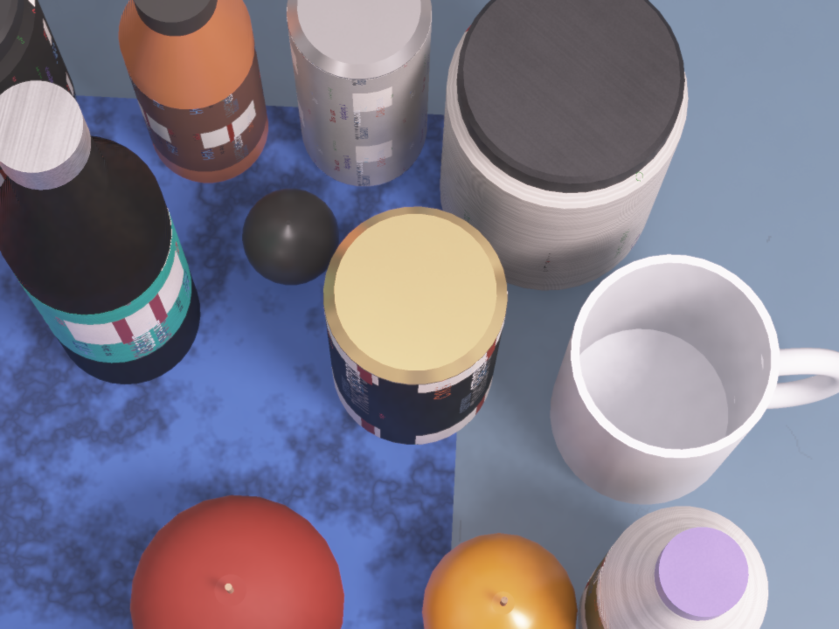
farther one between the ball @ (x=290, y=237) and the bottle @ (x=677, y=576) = the ball
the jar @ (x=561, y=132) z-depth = 73 cm
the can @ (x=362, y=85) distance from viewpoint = 75 cm
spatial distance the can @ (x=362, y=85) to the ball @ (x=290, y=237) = 10 cm
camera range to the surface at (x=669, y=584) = 69 cm
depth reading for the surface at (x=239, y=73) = 78 cm
